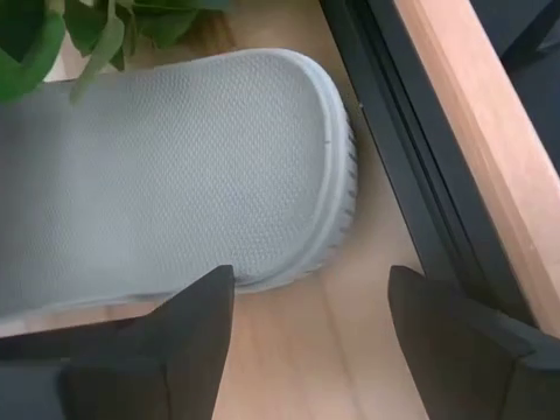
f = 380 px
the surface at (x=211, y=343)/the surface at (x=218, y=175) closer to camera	the surface at (x=211, y=343)
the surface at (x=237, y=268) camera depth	12.1 centimetres
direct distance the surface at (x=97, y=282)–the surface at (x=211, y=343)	7.9 centimetres
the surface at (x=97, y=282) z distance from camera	13.7 centimetres
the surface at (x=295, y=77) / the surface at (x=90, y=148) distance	8.5 centimetres
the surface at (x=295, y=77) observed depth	11.9 centimetres
